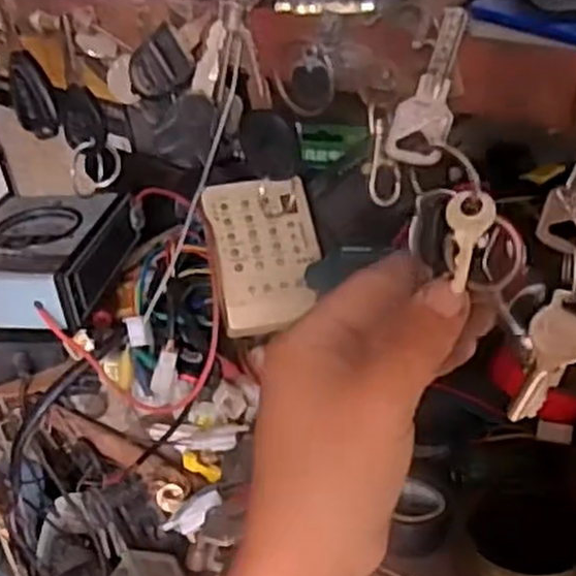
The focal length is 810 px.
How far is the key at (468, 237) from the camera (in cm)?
28.4
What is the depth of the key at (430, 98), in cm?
27.3
